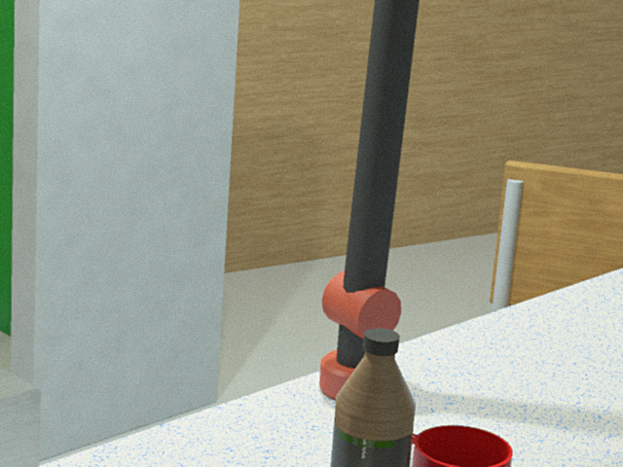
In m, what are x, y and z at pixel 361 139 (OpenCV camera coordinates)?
(0.051, -0.096, 1.569)

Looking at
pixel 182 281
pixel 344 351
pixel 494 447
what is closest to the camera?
pixel 494 447

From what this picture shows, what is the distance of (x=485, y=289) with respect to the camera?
4.551 m

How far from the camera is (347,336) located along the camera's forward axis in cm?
162.5

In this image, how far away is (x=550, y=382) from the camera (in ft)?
5.651

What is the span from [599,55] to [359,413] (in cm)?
398.8

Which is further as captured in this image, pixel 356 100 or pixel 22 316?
pixel 356 100

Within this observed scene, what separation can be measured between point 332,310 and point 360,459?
0.360 meters

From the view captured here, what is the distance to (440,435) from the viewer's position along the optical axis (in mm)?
1414

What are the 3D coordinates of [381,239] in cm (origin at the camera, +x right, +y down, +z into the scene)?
(7.2, 0.7, 159.0)

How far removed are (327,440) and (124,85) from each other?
1778mm

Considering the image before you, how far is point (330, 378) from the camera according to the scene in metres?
1.630

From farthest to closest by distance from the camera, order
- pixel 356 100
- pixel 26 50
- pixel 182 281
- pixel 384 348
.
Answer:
pixel 356 100, pixel 182 281, pixel 26 50, pixel 384 348

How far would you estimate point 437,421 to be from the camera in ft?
5.263

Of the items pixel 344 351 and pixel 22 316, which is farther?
pixel 22 316

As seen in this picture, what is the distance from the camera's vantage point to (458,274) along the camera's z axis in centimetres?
465.6

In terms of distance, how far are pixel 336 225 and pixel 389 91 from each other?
10.358 ft

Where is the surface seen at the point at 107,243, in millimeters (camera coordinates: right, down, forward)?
(-437, 22, 3283)

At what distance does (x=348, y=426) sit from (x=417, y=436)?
126 mm

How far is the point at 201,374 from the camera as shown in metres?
3.605

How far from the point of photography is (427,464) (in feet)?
4.429

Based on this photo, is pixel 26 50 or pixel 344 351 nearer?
pixel 344 351

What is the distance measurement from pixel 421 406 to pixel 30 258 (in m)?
1.686
